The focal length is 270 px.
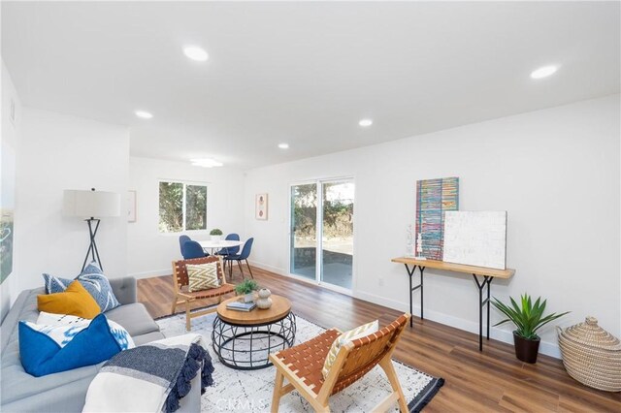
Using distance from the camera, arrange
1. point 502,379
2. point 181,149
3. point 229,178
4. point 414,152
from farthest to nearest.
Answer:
1. point 229,178
2. point 181,149
3. point 414,152
4. point 502,379

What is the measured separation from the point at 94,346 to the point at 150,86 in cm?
208

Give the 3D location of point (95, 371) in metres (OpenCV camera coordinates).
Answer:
(-1.02, 0.78, 1.28)

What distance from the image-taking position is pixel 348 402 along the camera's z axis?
6.69 feet

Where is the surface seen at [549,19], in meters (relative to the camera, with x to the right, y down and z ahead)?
(1.35, -1.05, 1.53)

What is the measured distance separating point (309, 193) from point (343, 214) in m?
0.99

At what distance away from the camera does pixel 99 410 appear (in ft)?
3.62

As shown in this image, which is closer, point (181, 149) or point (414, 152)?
point (414, 152)

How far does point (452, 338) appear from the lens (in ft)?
10.1

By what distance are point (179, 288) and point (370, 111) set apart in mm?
3194

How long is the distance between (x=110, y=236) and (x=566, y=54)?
4822 mm

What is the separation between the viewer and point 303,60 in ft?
6.43

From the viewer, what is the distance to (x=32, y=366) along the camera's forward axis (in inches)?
49.0

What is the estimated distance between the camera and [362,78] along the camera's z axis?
7.21ft

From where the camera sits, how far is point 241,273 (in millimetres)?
6004

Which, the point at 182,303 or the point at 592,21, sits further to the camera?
the point at 182,303

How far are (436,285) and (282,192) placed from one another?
12.1 feet

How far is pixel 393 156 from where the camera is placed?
407 centimetres

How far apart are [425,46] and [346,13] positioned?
0.62m

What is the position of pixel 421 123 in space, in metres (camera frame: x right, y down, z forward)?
(1.35, -1.01, 3.30)

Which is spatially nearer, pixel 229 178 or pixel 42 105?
pixel 42 105

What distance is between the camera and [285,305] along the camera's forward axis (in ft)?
8.99

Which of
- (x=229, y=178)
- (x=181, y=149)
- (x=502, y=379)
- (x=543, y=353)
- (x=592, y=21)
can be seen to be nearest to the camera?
(x=592, y=21)
